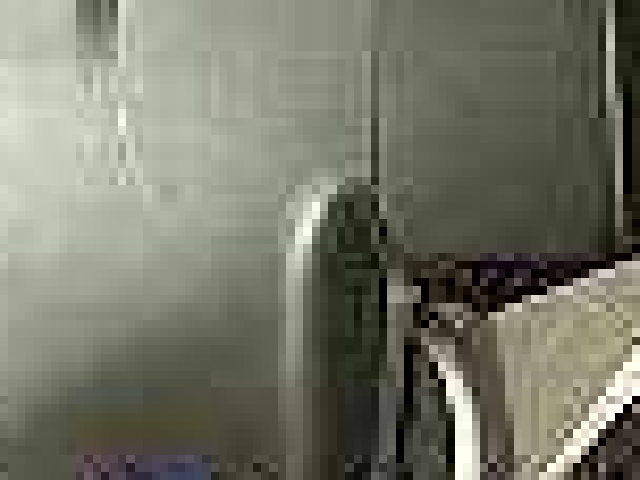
**What's the distance between the surface at (408, 21) and the surface at (551, 223)? Roughly is fine. Say it as you would aloud.**
Fifteen centimetres.

**What's the distance between the surface at (12, 29) and the surface at (475, 240)? Roughly is fine. Say it as you would aloud.**
Twenty-five centimetres.

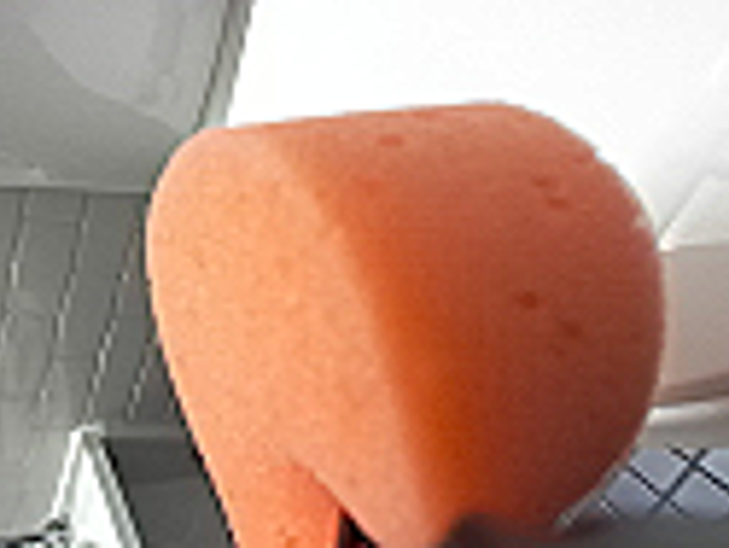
**What's the distance between the surface at (685, 486) and the surface at (107, 67)? Roughly is fine. Say it as you would aloud.**
Seventy-six centimetres.

**What's the distance between the surface at (96, 125) and the surface at (125, 119)? Roughly is fine. Say it as you would aloud.**
Three centimetres.

